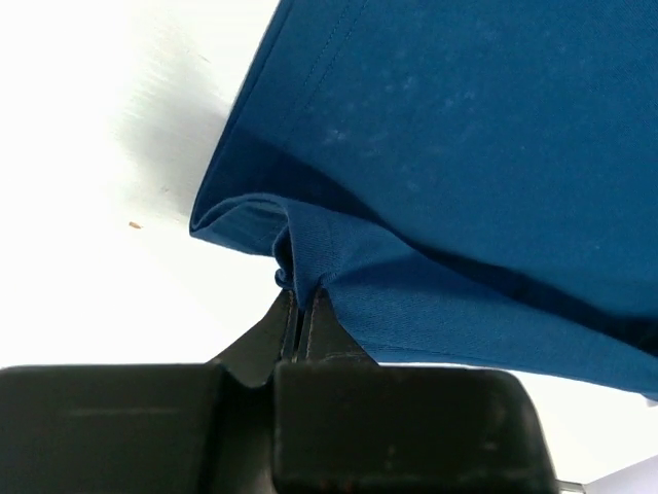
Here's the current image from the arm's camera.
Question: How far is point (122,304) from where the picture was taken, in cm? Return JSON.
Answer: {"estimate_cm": 24.9}

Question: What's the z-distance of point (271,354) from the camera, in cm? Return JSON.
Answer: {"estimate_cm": 8.5}

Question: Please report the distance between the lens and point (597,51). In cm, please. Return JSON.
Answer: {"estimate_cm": 18.2}

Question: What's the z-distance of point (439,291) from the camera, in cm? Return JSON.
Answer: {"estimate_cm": 21.5}

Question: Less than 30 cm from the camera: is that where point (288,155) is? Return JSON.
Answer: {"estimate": true}

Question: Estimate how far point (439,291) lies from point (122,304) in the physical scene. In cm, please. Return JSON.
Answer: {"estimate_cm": 18.9}

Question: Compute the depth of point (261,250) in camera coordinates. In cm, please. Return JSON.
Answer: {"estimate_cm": 22.2}

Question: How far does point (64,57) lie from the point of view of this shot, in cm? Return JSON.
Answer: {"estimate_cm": 15.4}

